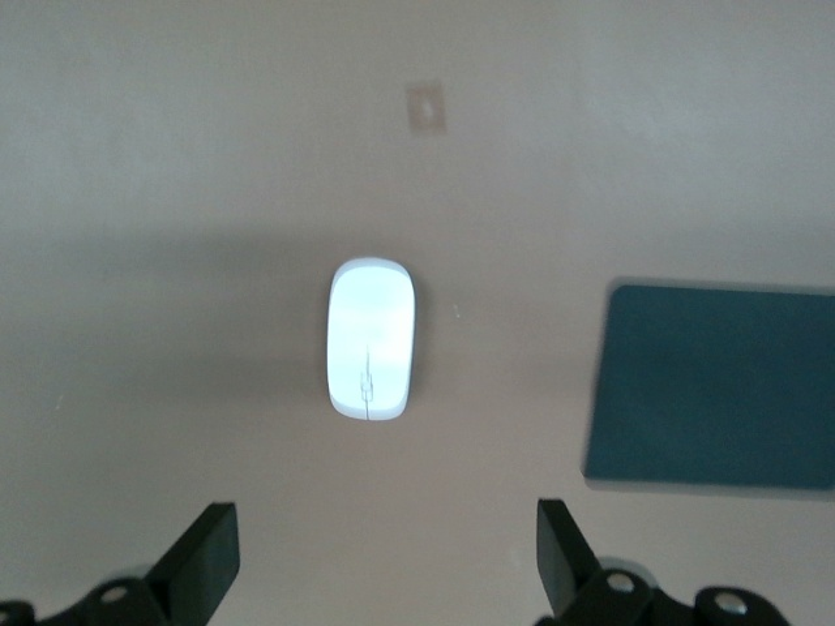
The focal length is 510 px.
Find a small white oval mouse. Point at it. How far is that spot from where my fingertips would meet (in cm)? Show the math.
Where the fingertips would meet: at (389, 509), depth ≈ 16.4 cm
Small white oval mouse: at (372, 292), depth ≈ 34.7 cm
Ahead = object depth - fingertip depth = 34.7 - 16.4 = 18.3 cm
Right of the fingertips ≈ -2.3 cm
Down from the fingertips ≈ -8.0 cm
Straight-line distance = √(ahead² + right² + down²) = √(18.3² + (-2.3)² + (-8.0)²) = 20.1 cm
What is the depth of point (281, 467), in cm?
39.4
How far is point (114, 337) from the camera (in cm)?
36.7
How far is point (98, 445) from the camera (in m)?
0.391
